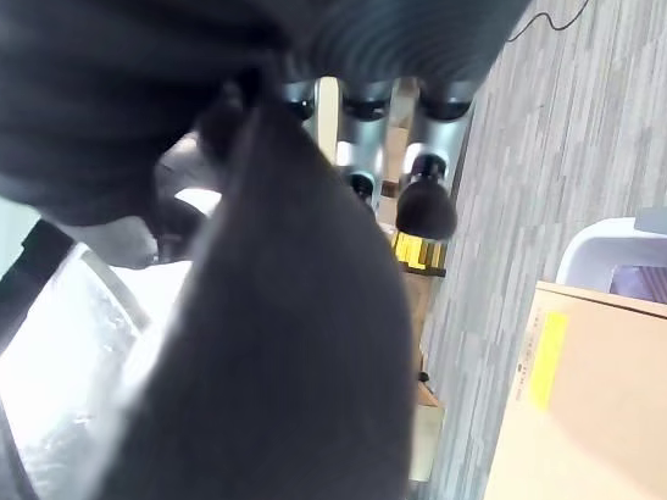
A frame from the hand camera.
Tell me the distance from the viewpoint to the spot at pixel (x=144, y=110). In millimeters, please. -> 66mm
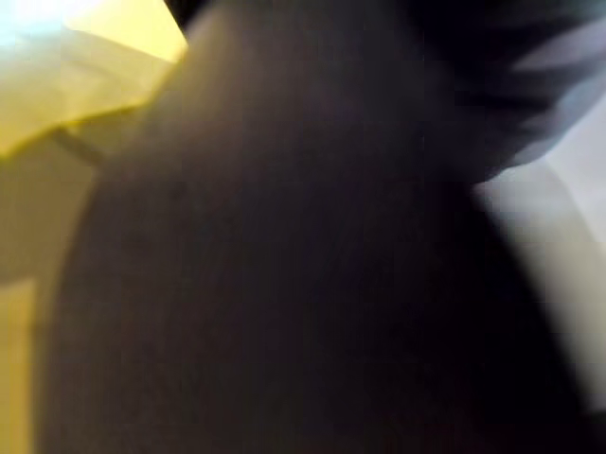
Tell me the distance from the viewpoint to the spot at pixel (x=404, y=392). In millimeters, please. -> 55mm
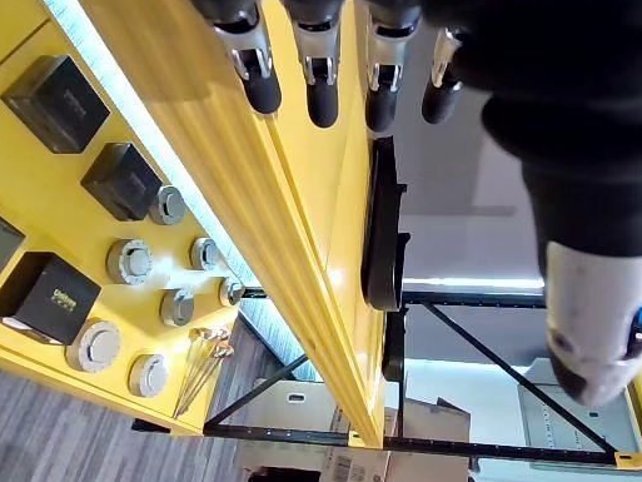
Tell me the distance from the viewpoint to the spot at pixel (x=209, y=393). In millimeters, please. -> 1046mm
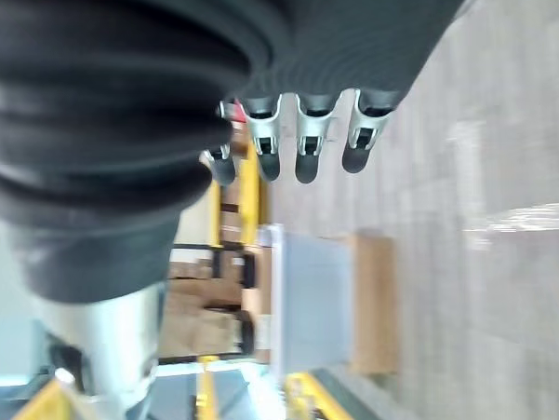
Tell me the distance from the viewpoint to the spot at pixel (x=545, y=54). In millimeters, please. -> 706mm
